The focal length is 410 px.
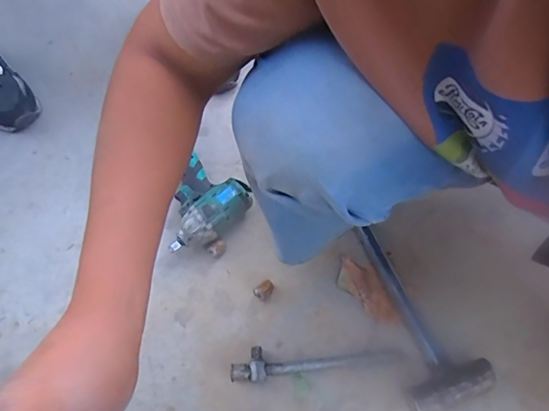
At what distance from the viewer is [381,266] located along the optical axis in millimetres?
614

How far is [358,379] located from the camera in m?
0.559

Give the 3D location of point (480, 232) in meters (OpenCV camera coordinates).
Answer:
(0.347, 0.045, 0.689)

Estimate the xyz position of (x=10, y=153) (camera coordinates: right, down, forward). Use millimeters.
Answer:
(-477, -94, 739)

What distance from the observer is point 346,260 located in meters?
0.635

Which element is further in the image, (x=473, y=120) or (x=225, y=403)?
(x=225, y=403)

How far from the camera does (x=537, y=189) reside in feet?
0.924

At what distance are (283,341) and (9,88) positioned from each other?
0.658 metres

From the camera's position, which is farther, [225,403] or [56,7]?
[56,7]

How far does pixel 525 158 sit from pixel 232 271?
454mm

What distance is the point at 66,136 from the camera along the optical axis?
2.450 feet

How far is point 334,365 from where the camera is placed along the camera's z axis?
0.565m

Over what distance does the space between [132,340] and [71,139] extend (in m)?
0.586

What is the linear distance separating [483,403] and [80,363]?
53.4 centimetres

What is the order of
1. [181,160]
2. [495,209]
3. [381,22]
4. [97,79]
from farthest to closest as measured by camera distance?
[97,79] → [495,209] → [181,160] → [381,22]

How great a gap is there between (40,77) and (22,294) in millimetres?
425

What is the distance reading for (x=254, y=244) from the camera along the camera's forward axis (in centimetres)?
65.0

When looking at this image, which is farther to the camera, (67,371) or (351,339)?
(351,339)

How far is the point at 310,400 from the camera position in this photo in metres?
0.554

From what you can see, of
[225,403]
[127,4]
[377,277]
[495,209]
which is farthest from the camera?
[127,4]

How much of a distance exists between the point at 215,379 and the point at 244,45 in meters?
0.466

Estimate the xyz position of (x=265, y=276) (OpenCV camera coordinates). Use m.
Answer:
(-0.014, 0.110, 0.633)

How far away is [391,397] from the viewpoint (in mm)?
552
